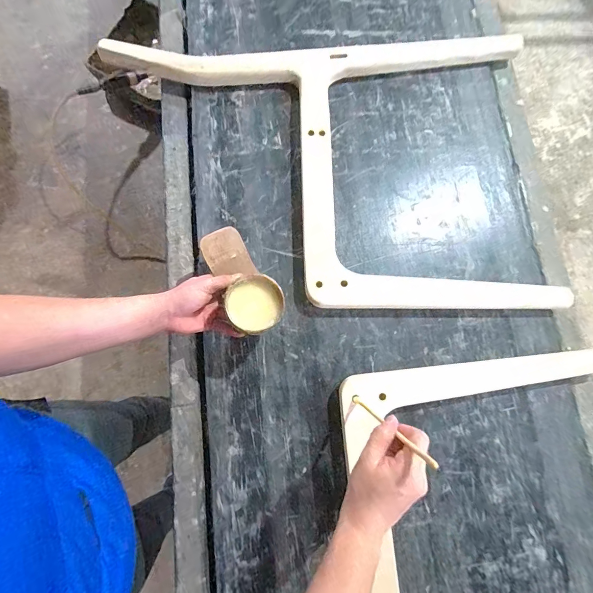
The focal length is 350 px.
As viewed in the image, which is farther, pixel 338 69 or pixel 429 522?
pixel 338 69

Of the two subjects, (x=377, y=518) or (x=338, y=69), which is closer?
(x=377, y=518)

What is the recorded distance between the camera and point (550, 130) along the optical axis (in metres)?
1.484

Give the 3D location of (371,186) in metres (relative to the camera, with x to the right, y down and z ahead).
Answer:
(0.134, -0.198, 0.628)

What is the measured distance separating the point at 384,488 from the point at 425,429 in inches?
8.92

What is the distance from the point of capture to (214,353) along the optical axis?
0.545m

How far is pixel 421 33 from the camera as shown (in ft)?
2.312

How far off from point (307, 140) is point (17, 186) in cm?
130.0

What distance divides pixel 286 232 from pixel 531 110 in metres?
1.545

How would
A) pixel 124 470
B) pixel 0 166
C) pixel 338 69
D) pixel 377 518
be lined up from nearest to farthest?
pixel 377 518 < pixel 338 69 < pixel 124 470 < pixel 0 166

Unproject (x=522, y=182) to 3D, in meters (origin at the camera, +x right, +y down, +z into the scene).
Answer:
(0.413, -0.208, 0.638)

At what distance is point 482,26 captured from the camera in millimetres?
724

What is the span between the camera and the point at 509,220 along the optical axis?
2.056 ft

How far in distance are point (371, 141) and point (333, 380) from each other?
0.436 metres

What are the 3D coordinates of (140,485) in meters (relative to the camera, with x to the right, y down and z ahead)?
(-0.508, 0.616, 1.138)

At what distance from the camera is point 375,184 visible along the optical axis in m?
0.629

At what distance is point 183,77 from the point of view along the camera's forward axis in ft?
2.082

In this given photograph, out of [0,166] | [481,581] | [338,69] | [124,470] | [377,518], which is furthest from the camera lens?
[0,166]

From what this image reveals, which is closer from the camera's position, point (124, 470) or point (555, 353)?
point (555, 353)

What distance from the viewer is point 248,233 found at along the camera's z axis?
0.596 metres

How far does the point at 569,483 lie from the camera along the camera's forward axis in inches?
20.80

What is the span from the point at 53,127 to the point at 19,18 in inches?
20.34

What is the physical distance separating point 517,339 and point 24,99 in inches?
70.58
